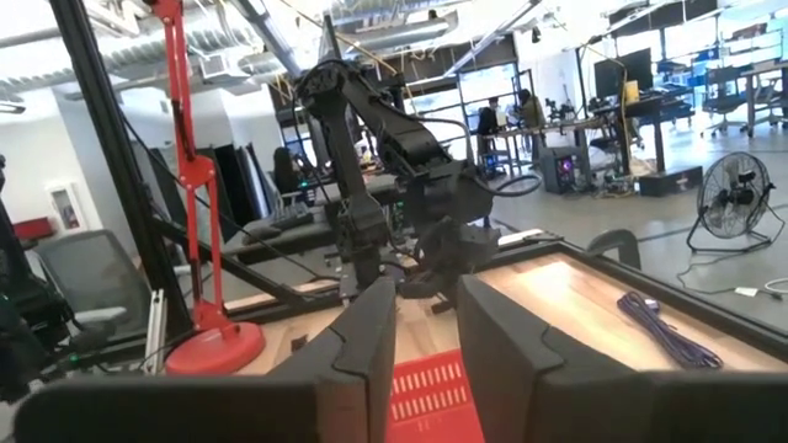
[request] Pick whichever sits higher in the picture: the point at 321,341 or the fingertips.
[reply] the fingertips
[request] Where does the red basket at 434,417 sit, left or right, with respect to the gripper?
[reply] right
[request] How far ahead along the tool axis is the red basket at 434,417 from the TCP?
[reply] 20.3 centimetres
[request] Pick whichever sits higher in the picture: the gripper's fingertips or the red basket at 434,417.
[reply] the gripper's fingertips
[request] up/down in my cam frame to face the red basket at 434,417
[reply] down
